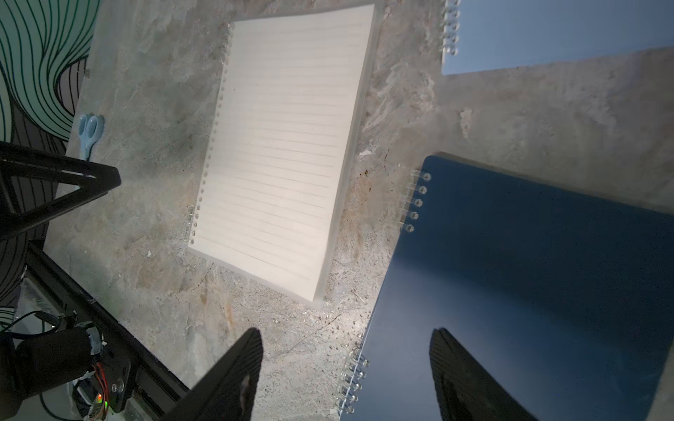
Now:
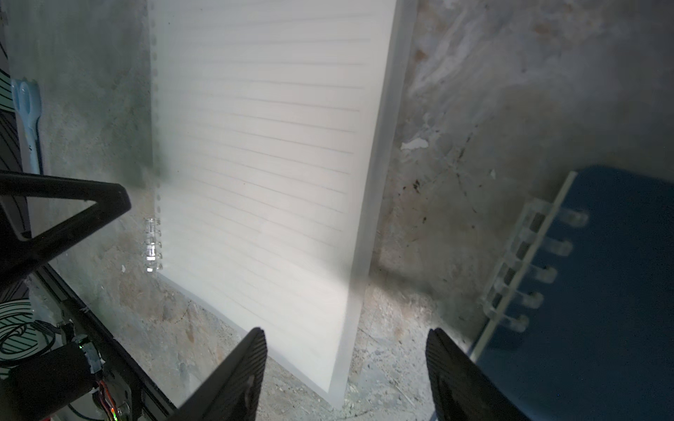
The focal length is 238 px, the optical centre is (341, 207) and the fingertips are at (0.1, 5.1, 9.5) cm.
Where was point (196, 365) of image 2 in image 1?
[204, 324]
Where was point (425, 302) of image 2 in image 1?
[370, 234]
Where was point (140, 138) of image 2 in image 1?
[192, 154]
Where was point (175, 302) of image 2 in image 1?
[195, 272]
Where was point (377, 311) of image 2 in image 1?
[345, 245]
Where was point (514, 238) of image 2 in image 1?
[406, 189]
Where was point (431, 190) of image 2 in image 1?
[372, 174]
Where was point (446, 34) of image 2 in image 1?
[378, 106]
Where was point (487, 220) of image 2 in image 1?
[398, 186]
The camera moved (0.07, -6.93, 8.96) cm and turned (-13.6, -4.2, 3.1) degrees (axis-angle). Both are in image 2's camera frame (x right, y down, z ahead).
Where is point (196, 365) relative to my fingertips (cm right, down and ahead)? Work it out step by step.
Match in image 1: (204, 324)
Lens distortion: small
Without the rotation = (204, 324) rotated by (13.6, 4.2, -3.1) degrees = (241, 263)
Parallax in y = 263 - 365 = -102 px
Pixels from centre = 263 - 207 = 56 px
Depth = (focal length * move down - pixels from centre * move ahead) / parallax = (238 * (-6.93) - 56 * 8.96) / (-102) = (-1649.34 - 501.76) / (-102) = -2151.1 / (-102) = 21.1 cm
Right of the camera ≈ -13.0 cm
Down from the camera ≈ 13.2 cm
From the fingertips = (right, down, depth) - fingertips = (-13.0, 13.2, 21.1) - (0.1, 5.1, 9.5) = (-13.1, 8.1, 11.6) cm
Would closing now pinch that exact spot? no
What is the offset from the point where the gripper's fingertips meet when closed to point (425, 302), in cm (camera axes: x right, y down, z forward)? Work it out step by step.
Match in image 1: (370, 234)
Lens distortion: small
Without the rotation = (370, 234) rotated by (13.6, 4.2, -3.1) degrees = (388, 175)
Parallax in y = 175 - 302 = -127 px
Pixels from centre = 175 - 207 = -32 px
Depth = (focal length * move down - pixels from centre * move ahead) / parallax = (238 * (-6.93) - (-32) * 8.96) / (-127) = (-1649.34 - (-286.72)) / (-127) = -1362.62 / (-127) = 10.7 cm
Right of the camera ≈ 3.8 cm
Down from the camera ≈ 4.0 cm
From the fingertips = (right, down, depth) - fingertips = (3.8, 4.0, 10.7) - (0.1, 5.1, 9.5) = (3.7, -1.1, 1.2) cm
Would closing now pinch that exact spot? no
